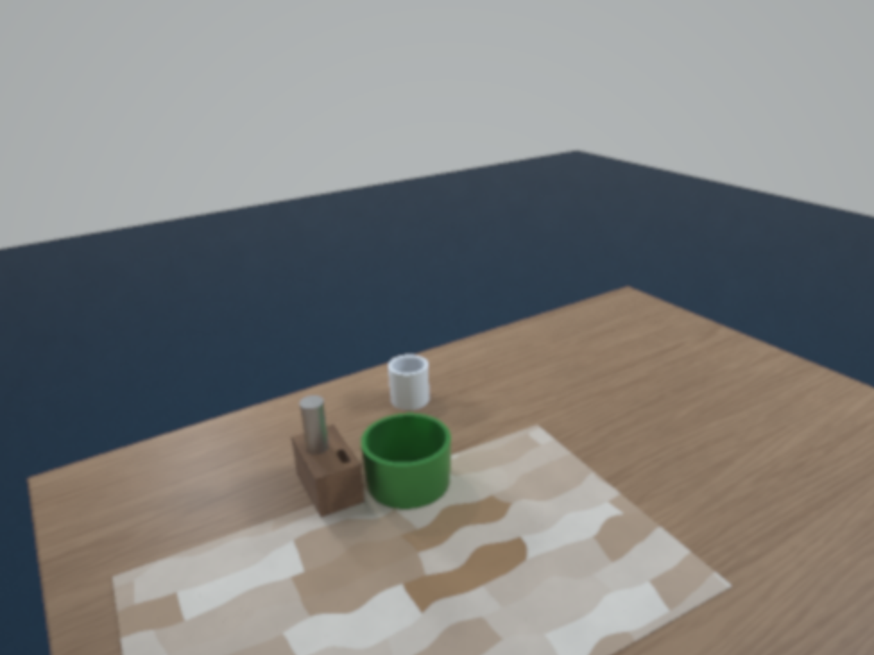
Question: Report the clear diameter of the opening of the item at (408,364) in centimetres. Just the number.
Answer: 4.1

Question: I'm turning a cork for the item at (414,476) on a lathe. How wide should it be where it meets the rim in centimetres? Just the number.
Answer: 8.0

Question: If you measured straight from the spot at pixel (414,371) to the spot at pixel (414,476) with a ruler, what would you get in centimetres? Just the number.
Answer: 22.3

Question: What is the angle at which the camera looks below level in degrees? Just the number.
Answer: 26

